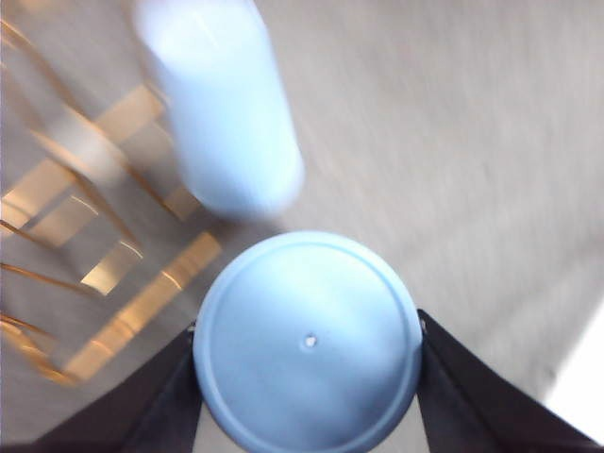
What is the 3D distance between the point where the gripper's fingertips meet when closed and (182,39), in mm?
154

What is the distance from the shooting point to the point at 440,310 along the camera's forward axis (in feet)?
1.048

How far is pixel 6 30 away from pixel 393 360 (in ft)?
1.470

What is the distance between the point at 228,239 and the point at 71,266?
113mm

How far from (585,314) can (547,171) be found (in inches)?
4.83

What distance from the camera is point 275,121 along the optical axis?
24.5cm

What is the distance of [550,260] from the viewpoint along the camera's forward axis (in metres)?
0.340

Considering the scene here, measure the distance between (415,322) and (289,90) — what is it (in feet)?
1.029

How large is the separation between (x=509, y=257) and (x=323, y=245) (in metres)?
0.277

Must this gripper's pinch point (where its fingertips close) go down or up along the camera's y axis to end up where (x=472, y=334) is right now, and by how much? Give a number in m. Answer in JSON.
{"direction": "down", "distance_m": 0.049}

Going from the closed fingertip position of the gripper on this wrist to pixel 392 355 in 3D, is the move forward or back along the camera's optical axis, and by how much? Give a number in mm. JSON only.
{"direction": "back", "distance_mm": 22}

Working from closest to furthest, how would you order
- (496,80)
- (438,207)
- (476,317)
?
1. (476,317)
2. (438,207)
3. (496,80)

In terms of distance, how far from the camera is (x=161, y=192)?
0.335m

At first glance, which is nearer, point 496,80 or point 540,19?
point 496,80

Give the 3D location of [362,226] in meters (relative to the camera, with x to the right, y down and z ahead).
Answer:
(0.043, -0.001, 0.340)

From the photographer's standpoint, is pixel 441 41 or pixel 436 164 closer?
pixel 436 164

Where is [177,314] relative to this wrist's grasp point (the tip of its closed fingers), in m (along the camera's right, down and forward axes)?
(-0.094, 0.033, 0.181)

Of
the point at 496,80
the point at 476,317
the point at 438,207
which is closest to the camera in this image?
the point at 476,317

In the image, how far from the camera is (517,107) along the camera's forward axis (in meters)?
0.392

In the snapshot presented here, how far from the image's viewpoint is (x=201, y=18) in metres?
0.206

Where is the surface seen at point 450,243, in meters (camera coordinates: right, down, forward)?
(0.112, 0.013, 0.340)

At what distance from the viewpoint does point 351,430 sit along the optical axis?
9.8 centimetres

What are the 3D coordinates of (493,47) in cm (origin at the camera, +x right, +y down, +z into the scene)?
(17.6, -17.2, 41.3)

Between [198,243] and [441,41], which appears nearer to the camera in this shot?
[198,243]

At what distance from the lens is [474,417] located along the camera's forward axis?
75 millimetres

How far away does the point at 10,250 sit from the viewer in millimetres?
311

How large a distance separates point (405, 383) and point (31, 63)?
16.28 inches
